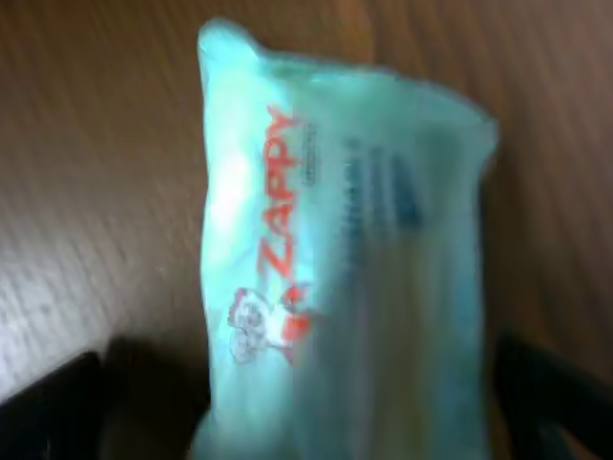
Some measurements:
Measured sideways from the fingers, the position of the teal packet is 1.2 cm to the right.
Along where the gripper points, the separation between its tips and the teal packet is 0.6 cm.
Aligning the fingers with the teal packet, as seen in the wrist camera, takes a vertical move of 5.2 cm up.
